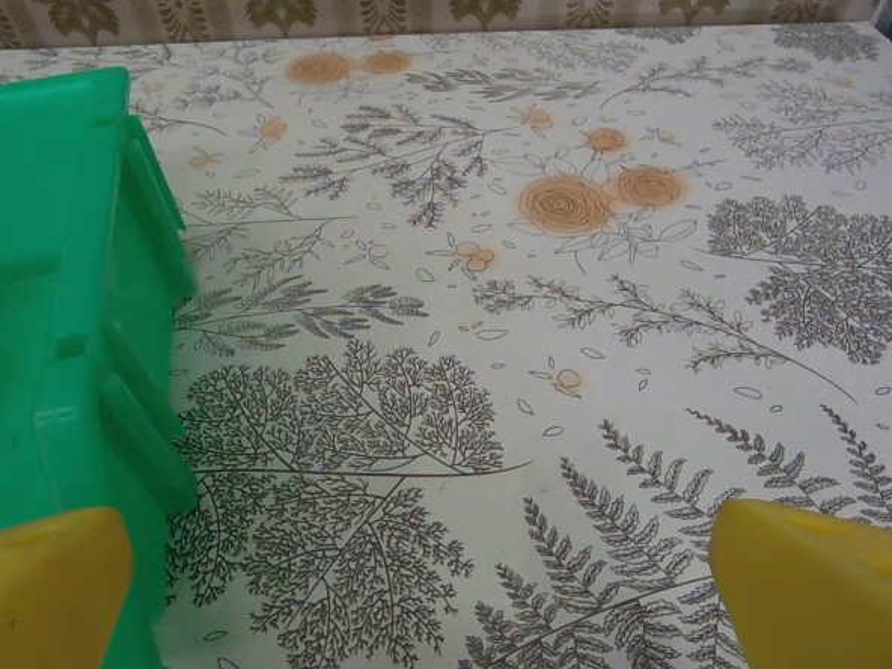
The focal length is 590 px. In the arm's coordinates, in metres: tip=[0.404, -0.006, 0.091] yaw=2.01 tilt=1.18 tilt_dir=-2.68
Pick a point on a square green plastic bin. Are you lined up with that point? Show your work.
Square green plastic bin: pixel (59, 271)
Going straight down, the gripper lands at: (433, 650)
Offset right in the picture ~ -0.081 m
Offset up in the picture ~ 0.060 m
Picture right, in the arm's axes = (cos(yaw), sin(yaw)) = (cos(2.01), sin(2.01)) = (-0.425, 0.905)
Picture up, in the arm's axes = (-sin(yaw), cos(yaw)) = (-0.905, -0.425)
Move = offset right * picture right + offset up * picture up = -0.081 * (-0.425, 0.905) + 0.060 * (-0.905, -0.425) = (-0.020, -0.099) m
Target = tip + move = (0.404, -0.006) + (-0.020, -0.099) = (0.384, -0.105) m
Distance to move = sqrt((-0.020)**2 + (-0.099)**2) = 0.101 m
Lined up (within 0.02 m)? 0.101 >= 0.02, so no
